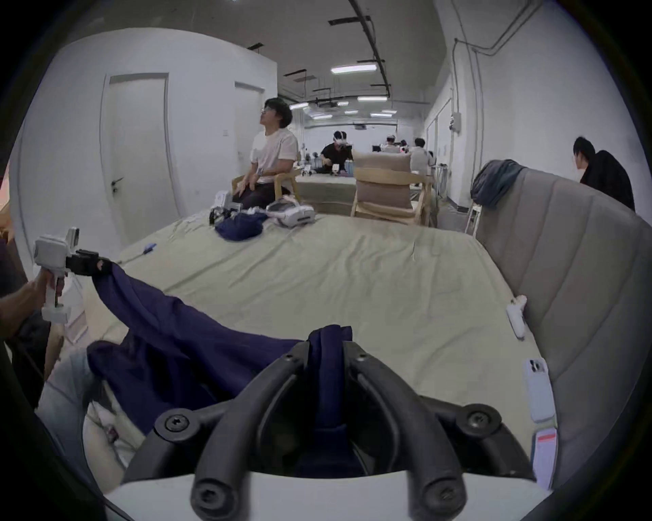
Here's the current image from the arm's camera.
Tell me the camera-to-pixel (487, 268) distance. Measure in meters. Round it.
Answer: The camera is 0.5 m from pixel (487, 268).
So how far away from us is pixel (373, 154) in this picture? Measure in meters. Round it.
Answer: I'd say 1.1 m.
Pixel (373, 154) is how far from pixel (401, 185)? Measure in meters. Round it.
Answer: It comes to 0.3 m.
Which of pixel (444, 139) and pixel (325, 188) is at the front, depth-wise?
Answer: Looks like pixel (325, 188).
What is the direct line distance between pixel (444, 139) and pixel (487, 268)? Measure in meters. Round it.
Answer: I'd say 4.9 m.
